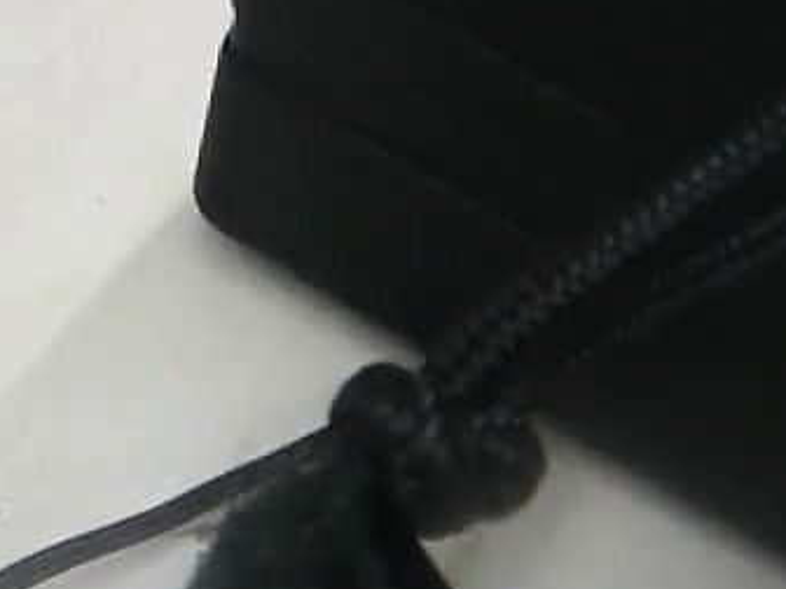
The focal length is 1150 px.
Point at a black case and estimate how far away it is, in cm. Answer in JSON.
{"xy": [490, 36], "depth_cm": 21.2}
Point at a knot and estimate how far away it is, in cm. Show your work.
Position in the image: (459, 468)
Endpoints: (384, 487), (476, 408)
Apparent size = √((476 - 384)² + (487 - 408)²) = 121 px
Real size ≈ 1.3 cm
Distance from the camera = focal length × real size / apparent size = 1150 × 1.3 / 121 = 12.4 cm
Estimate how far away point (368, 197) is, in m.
0.262
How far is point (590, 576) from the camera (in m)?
0.294
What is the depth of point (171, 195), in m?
0.323
